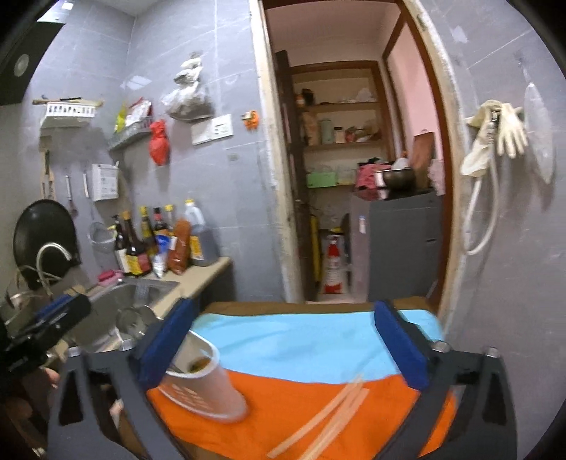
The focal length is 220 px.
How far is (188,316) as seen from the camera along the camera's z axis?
94mm

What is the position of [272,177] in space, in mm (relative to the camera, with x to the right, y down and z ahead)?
(-31, -208, 753)

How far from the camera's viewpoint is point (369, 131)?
1.757 meters

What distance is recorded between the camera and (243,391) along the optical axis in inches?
10.56

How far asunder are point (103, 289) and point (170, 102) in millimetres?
778

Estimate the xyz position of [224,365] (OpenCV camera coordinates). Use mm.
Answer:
(-96, 219, 315)

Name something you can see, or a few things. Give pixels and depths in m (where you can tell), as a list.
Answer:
- chopsticks (337,422)
- caddy (201,381): 0.178 m

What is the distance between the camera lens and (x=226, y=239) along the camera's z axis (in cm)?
84.9

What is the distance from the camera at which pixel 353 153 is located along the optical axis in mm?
1878

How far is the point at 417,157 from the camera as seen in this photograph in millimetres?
1155

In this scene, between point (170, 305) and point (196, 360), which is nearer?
point (196, 360)

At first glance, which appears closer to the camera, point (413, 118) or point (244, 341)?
point (244, 341)

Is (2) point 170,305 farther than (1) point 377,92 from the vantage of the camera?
No

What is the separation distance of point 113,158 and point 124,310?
0.928 meters

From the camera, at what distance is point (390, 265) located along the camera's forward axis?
110.4 centimetres

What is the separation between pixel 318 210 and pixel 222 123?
4.538 ft

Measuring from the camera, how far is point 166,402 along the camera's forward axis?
0.766ft

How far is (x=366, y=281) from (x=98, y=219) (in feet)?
4.726
